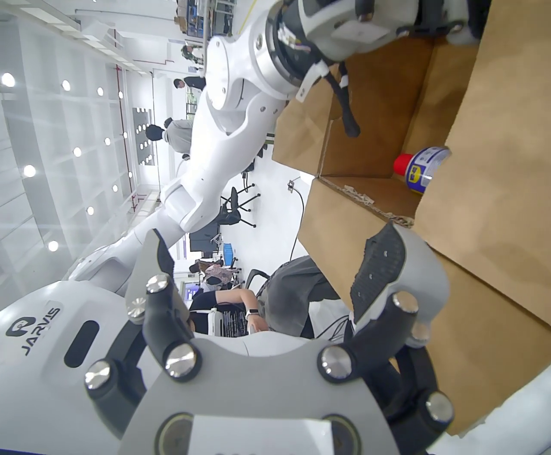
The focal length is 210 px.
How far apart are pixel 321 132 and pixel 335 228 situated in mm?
160

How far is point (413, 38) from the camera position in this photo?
273 mm

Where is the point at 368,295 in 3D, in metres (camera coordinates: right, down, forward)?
(0.041, 0.030, 0.082)

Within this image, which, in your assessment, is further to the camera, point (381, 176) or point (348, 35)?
point (381, 176)

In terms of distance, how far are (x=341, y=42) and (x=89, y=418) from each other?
0.460 m

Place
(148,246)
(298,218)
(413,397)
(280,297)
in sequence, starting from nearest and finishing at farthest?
(413,397) < (148,246) < (280,297) < (298,218)

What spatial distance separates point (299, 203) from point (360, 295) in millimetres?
1936

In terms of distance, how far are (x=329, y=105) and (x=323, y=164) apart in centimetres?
8.8

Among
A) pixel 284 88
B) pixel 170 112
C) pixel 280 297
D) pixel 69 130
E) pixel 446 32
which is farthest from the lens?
pixel 170 112

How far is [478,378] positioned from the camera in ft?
0.405

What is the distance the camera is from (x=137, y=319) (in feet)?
0.249

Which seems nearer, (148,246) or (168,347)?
(168,347)

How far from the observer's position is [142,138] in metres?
5.555

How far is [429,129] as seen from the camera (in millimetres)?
299

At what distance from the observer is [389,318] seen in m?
0.066

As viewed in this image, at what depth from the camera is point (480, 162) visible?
12.5cm

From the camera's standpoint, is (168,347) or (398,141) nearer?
(168,347)

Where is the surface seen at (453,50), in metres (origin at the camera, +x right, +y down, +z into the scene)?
(0.260, -0.240, 0.252)

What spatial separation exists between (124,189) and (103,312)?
21.791 ft

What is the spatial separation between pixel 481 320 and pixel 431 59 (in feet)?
1.201

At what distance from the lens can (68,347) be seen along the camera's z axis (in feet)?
0.814

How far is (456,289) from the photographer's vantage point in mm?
142

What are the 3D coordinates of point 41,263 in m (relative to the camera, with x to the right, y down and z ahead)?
(-4.076, 0.767, 3.447)
